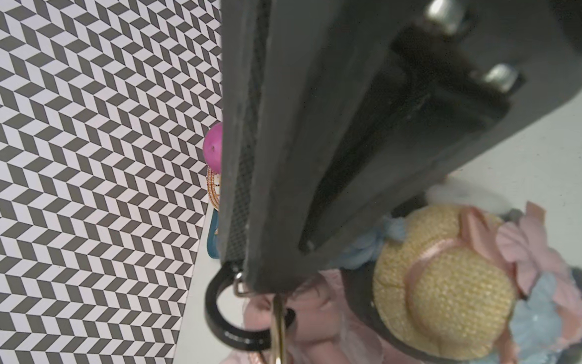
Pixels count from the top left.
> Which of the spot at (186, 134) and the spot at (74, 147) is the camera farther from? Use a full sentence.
As for the spot at (186, 134) and the spot at (74, 147), the farther away is the spot at (186, 134).
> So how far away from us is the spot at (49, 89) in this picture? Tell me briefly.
The depth of the spot at (49, 89) is 18.8 inches.
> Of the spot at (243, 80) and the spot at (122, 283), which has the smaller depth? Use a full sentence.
The nearer to the camera, of the spot at (243, 80) and the spot at (122, 283), is the spot at (243, 80).
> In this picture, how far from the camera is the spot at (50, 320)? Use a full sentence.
From the viewpoint of this photo, the spot at (50, 320) is 18.4 inches away.
